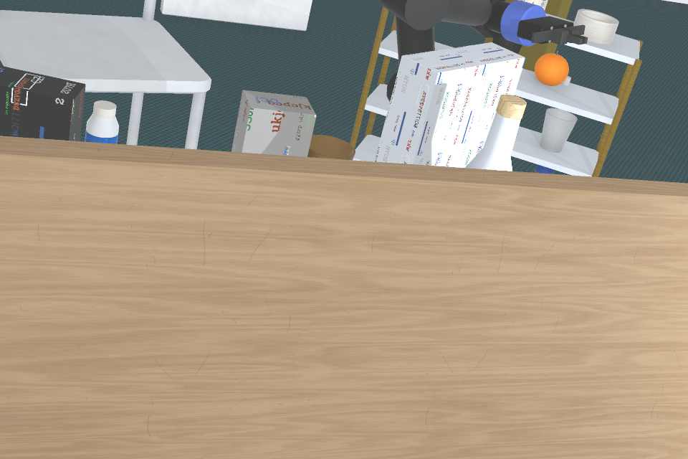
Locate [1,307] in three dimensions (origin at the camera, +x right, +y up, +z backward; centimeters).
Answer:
(-18.2, -4.1, -52.3)

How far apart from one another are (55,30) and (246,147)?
1202 millimetres

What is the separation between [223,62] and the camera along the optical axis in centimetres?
369.2

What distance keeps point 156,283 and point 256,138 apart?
74.7 centimetres

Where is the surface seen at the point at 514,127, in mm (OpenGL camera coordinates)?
(187, 112, -1083)

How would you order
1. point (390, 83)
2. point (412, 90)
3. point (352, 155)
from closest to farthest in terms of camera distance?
point (412, 90) < point (352, 155) < point (390, 83)

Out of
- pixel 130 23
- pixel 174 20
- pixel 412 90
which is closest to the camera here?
pixel 412 90

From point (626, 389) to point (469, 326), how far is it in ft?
0.511

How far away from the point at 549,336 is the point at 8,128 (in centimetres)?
80.4

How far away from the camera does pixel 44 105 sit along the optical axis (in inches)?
47.11

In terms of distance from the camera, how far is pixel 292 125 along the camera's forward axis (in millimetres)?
1280

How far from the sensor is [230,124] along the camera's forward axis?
10.509ft

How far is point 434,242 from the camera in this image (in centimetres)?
58.9

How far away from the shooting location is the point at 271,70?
3733mm

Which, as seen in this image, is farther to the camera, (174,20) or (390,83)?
(174,20)

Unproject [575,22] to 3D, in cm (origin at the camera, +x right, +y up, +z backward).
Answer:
(52.1, 46.4, -221.3)

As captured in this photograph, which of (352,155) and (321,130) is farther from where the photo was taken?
(321,130)

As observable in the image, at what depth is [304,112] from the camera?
1.278m

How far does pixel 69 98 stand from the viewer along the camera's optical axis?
1197 millimetres

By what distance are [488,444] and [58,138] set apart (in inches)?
29.10

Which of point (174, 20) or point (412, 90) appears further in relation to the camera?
point (174, 20)

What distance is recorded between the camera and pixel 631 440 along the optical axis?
2.439ft

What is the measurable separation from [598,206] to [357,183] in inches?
6.44
